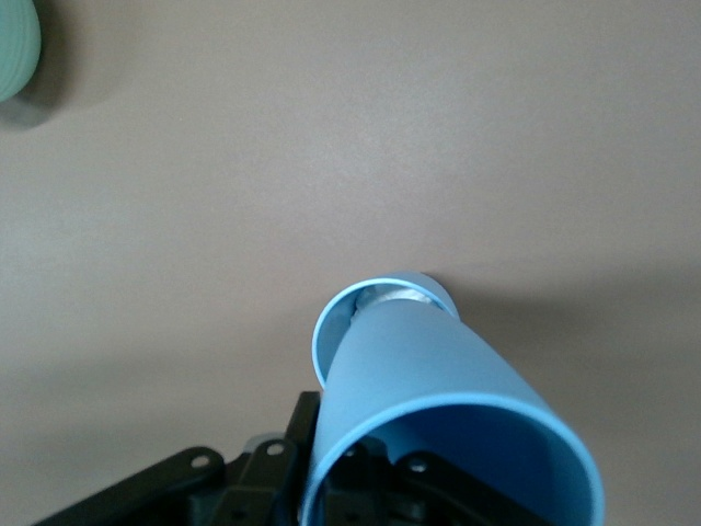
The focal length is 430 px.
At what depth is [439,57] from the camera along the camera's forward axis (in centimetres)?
29.1

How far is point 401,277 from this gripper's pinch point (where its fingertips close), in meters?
0.141

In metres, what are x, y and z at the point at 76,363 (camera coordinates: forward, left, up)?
(0.398, 0.263, -0.093)

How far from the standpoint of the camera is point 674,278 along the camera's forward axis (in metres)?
0.274

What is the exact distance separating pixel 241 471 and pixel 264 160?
259 millimetres

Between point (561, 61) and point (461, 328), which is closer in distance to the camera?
point (461, 328)

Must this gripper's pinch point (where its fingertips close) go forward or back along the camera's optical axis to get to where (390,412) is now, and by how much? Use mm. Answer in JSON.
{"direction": "back", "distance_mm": 53}

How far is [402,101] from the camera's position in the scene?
301 millimetres

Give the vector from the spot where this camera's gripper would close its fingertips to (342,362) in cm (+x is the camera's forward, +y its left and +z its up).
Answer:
(0.6, -0.6, 2.1)

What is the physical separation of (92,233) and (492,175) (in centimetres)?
34.1

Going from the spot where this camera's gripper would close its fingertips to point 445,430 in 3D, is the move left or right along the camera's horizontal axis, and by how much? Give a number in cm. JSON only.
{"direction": "right", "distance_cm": 5.4}

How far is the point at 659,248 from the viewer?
0.899 feet

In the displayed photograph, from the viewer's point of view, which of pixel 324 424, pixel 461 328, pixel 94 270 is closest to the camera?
pixel 324 424

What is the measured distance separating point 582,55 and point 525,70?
0.035 metres

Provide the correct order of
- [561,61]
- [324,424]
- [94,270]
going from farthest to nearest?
[94,270] → [561,61] → [324,424]

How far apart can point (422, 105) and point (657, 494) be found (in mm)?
317

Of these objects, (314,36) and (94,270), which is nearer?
(314,36)

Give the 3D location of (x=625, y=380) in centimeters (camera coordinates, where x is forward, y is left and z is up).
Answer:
(28.9, -18.7, -8.0)

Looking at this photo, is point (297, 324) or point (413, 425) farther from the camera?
point (297, 324)

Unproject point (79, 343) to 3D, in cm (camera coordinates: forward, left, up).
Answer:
(39.4, 25.7, -7.4)

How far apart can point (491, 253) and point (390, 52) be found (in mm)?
159

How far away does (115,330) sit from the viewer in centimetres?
38.3

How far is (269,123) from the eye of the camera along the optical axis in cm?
32.5

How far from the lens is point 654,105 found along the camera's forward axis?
0.265 meters

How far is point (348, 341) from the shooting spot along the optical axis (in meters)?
0.197

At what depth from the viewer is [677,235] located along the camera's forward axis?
271mm

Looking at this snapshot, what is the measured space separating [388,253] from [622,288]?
0.160 meters
